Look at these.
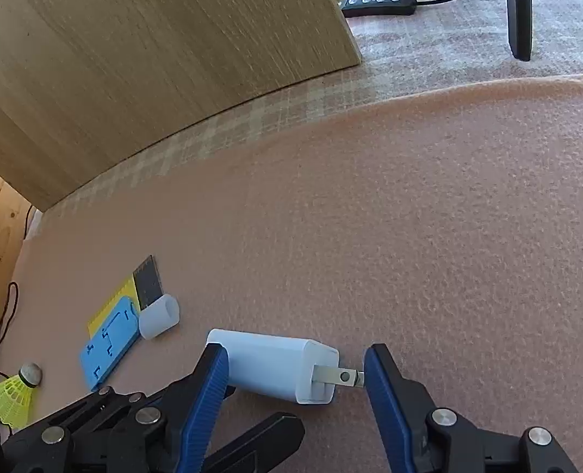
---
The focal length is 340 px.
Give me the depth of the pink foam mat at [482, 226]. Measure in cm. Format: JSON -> {"answer_cm": 12.9}
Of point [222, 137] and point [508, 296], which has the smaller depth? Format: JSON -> {"answer": "point [508, 296]"}
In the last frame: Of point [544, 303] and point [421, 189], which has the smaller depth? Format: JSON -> {"answer": "point [544, 303]"}
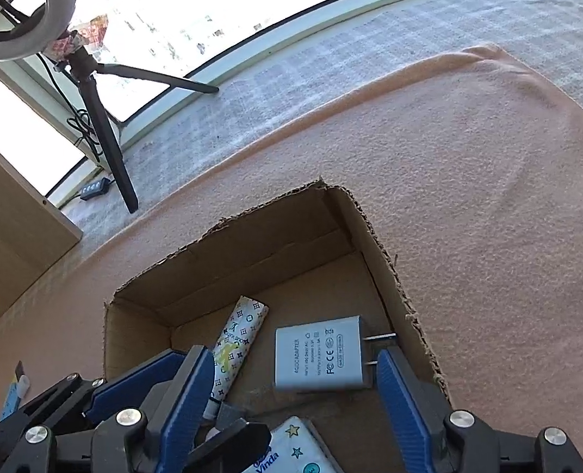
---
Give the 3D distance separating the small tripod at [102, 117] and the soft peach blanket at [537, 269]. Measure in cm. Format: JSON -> {"answer_cm": 40.7}
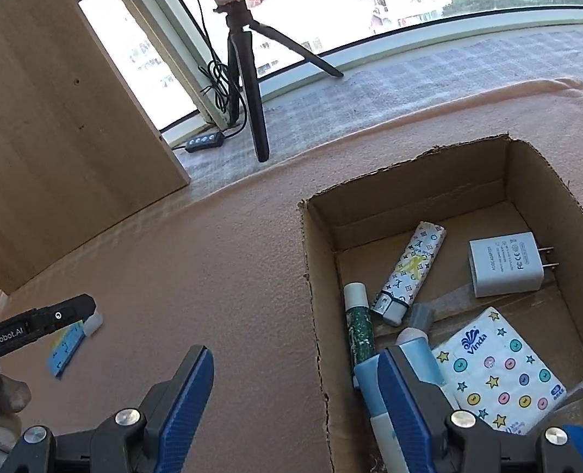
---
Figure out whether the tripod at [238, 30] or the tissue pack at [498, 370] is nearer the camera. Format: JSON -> {"answer": "tissue pack"}
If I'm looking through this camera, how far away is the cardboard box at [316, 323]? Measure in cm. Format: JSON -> {"answer_cm": 17.0}
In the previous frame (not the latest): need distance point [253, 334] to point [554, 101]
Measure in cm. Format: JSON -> {"answer_cm": 29.7}
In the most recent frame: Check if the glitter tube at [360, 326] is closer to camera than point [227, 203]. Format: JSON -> {"answer": true}
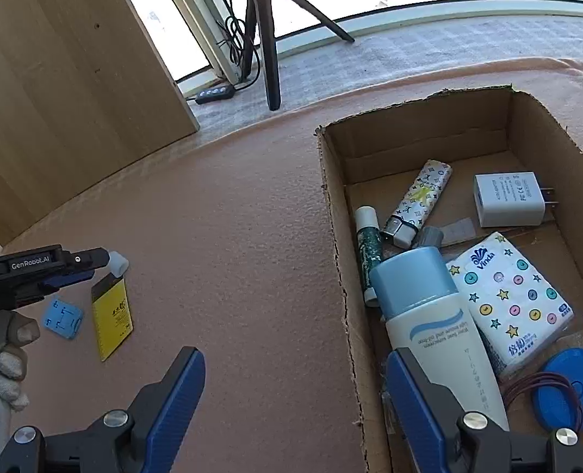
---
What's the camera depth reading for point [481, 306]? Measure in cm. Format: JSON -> {"answer_cm": 15.5}
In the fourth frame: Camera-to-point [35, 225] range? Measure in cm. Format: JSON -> {"answer_cm": 51.1}
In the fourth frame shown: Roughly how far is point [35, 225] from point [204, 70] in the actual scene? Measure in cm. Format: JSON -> {"answer_cm": 43.1}
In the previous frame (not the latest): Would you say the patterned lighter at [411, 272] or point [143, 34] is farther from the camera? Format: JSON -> {"answer": "point [143, 34]"}
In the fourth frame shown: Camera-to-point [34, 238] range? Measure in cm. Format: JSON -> {"answer_cm": 48.1}
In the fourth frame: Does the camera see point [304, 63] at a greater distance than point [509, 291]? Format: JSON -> {"answer": true}
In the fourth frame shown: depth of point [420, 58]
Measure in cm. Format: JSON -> {"answer_cm": 37.5}
